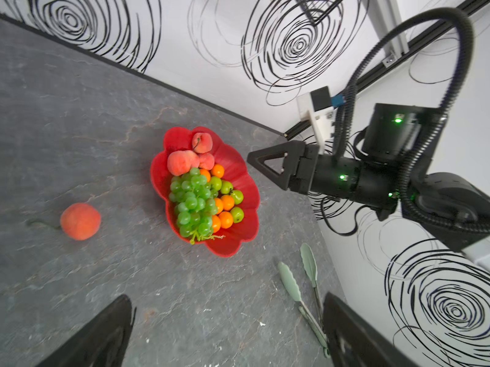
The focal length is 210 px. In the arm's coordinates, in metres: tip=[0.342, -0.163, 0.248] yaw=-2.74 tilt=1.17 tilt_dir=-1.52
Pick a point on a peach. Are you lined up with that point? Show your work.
Peach: pixel (202, 138)
Where the gripper would land if lowered straight down: (99, 321)
Offset right in the picture ≈ 0.085 m
Offset up in the picture ≈ 0.291 m
Picture right, in the arm's axes = (cos(yaw), sin(yaw)) = (cos(-2.74), sin(-2.74)) = (-0.920, -0.391)
Picture up, in the arm's axes = (-sin(yaw), cos(yaw)) = (0.391, -0.920)
Move = offset right · picture right + offset up · picture up = 0.085 · (-0.920, -0.391) + 0.291 · (0.391, -0.920) = (0.036, -0.301) m
New position = tip + move = (0.342, -0.163) + (0.036, -0.301) = (0.378, -0.464) m
Distance to move = √(0.036² + (-0.301)²) = 0.303 m
Lined up (within 0.02 m)? 0.303 ≥ 0.02, so no
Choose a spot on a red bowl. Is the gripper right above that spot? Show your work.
Red bowl: pixel (243, 231)
Where the gripper would land if lowered straight down: (99, 321)
Offset right in the picture ≈ 0.214 m
Offset up in the picture ≈ 0.149 m
Picture right, in the arm's axes = (cos(yaw), sin(yaw)) = (cos(-2.74), sin(-2.74)) = (-0.920, -0.391)
Picture up, in the arm's axes = (-sin(yaw), cos(yaw)) = (0.391, -0.920)
Move = offset right · picture right + offset up · picture up = 0.214 · (-0.920, -0.391) + 0.149 · (0.391, -0.920) = (-0.139, -0.221) m
New position = tip + move = (0.342, -0.163) + (-0.139, -0.221) = (0.203, -0.384) m
Distance to move = √((-0.139)² + (-0.221)²) = 0.261 m
Lined up (within 0.02 m)? 0.261 ≥ 0.02, so no
